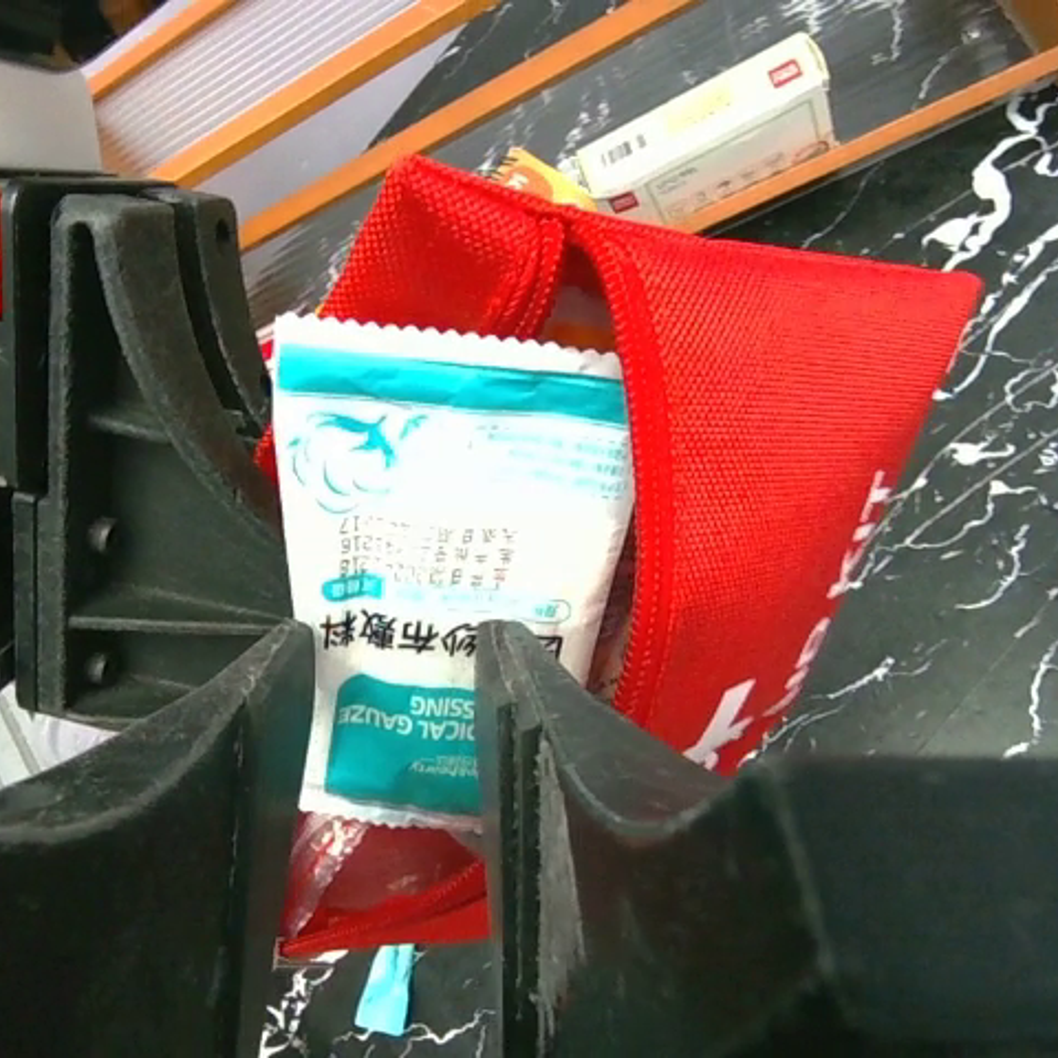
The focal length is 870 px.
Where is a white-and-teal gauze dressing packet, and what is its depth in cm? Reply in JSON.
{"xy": [450, 508], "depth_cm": 13.2}
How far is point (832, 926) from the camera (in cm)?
3.4
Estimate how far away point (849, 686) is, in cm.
33.0
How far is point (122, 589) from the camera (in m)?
0.17
